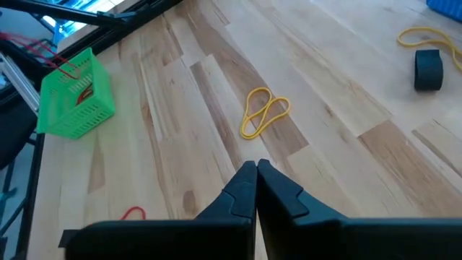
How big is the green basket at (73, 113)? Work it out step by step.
Physical size ≈ 14.0 cm
Edge pixels: (37, 123), (108, 76)
Apparent size = √((108 - 37)² + (123 - 76)²) = 85 px
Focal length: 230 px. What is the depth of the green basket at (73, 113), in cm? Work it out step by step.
Distance from the camera = focal length × physical size / apparent size = 230 × 14.0 / 85 = 37.9 cm
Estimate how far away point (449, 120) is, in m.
0.221
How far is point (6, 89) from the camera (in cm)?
55.4
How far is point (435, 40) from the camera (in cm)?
26.5
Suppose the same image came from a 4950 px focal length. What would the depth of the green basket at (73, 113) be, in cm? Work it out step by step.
Distance from the camera = focal length × physical size / apparent size = 4950 × 14.0 / 85 = 815.3 cm
